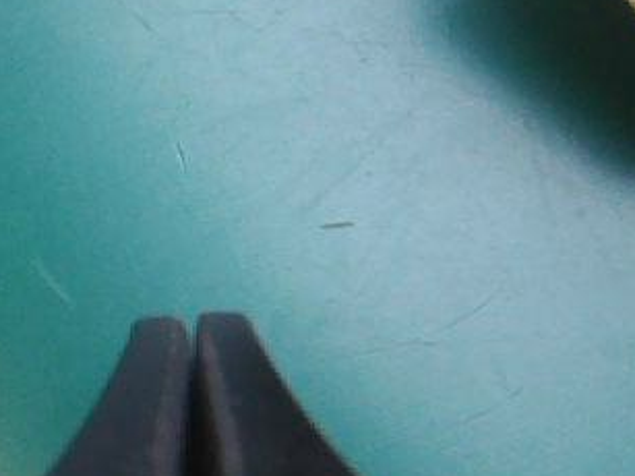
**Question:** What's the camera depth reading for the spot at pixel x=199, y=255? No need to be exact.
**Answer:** It's 300mm away.

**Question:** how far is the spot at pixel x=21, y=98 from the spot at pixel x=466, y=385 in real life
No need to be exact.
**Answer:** I'd say 155mm.

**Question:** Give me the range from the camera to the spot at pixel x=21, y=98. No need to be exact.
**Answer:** Roughly 307mm.

